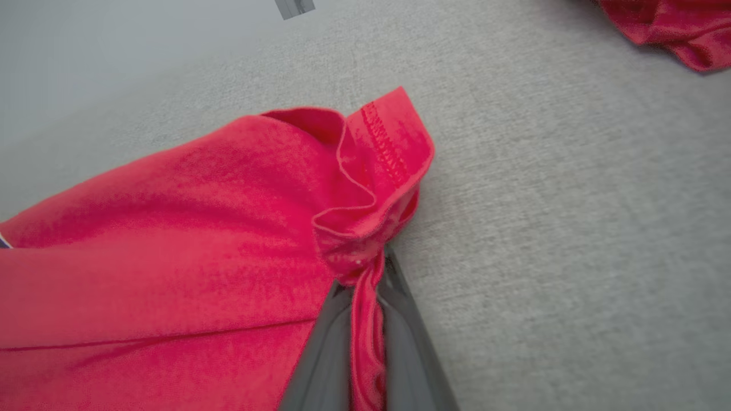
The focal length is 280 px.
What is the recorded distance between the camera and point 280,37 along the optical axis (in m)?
0.236

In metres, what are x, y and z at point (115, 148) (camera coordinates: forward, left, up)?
(0.188, 0.171, 0.055)

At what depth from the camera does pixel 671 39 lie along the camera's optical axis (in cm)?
10.7

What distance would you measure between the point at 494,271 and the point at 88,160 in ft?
0.862

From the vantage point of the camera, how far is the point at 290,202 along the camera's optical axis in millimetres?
109

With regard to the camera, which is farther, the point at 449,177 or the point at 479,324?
the point at 449,177

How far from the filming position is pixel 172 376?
0.089m

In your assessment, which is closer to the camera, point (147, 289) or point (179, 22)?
point (147, 289)

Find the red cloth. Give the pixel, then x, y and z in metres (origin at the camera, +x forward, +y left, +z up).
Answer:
(667, 25), at (0.107, -0.126, 0.084)

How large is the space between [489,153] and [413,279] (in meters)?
0.057

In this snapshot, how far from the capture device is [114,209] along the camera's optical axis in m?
0.121

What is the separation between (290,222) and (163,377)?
0.214 ft

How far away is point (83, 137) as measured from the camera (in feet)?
0.736

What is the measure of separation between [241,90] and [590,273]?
0.207 meters

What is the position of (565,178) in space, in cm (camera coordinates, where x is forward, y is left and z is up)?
(9.4, -6.8, 1.7)

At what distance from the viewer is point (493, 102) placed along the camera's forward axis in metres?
0.120

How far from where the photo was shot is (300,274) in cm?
9.5

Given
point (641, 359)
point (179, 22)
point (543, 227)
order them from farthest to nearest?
point (179, 22)
point (543, 227)
point (641, 359)
